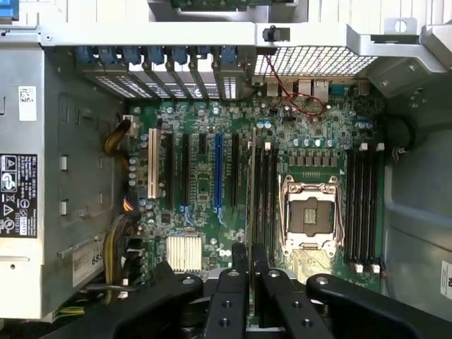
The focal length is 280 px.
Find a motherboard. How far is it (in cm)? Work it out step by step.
Position in the image: (248, 171)
Edges: (129, 183), (382, 188)
Apparent span = sqrt((382 - 129)**2 + (188 - 183)**2) = 253 px
Actual span ~ 31.5 cm
Depth = focal length * actual span / apparent span = 280 * 31.5 / 253 = 34.9 cm
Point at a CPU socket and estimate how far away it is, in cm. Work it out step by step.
Position in the image: (308, 204)
Edges: (309, 249), (311, 183)
Apparent span = sqrt((311 - 309)**2 + (249 - 183)**2) = 66 px
Actual span ~ 8.1 cm
Depth = focal length * actual span / apparent span = 280 * 8.1 / 66 = 34.4 cm
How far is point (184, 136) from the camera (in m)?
0.344
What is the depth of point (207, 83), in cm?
28.1
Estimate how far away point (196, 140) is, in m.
0.350
